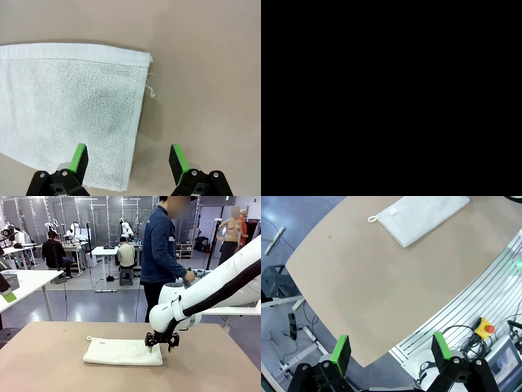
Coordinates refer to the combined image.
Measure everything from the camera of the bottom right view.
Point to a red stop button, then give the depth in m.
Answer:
(488, 328), 0.556 m

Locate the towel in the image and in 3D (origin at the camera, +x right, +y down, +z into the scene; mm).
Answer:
[424, 216], at (126, -299, 490)

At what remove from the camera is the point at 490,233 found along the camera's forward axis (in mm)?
471

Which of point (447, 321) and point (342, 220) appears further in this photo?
point (447, 321)

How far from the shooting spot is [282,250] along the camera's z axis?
148.9 centimetres

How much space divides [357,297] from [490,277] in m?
0.627

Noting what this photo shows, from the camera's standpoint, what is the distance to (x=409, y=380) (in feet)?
4.946

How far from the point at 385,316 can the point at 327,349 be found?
136.0 centimetres

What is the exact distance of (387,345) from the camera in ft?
1.804

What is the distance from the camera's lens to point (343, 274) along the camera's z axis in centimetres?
54.1

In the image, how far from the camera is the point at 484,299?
0.631 meters

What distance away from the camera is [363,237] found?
52.1cm

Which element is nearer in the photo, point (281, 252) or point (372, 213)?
point (372, 213)

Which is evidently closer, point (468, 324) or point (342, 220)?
point (342, 220)

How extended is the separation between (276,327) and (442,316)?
2.102 metres

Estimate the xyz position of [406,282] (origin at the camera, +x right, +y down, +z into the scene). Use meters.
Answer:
(0.054, -0.049, 0.523)

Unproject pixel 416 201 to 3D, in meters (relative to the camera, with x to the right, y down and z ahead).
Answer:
(0.097, -0.366, 0.486)

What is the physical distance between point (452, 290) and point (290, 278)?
4.993ft

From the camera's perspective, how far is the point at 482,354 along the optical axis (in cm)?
62.9
